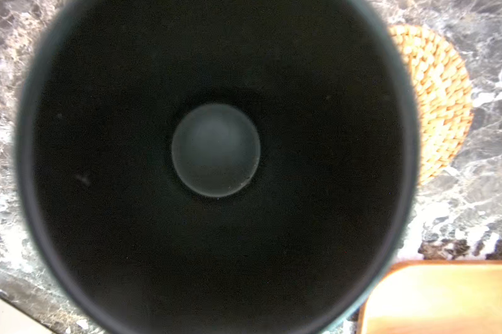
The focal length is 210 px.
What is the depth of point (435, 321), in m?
0.173
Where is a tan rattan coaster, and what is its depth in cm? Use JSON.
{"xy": [435, 64], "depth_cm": 13.1}
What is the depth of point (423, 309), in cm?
17.1
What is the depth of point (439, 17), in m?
0.130
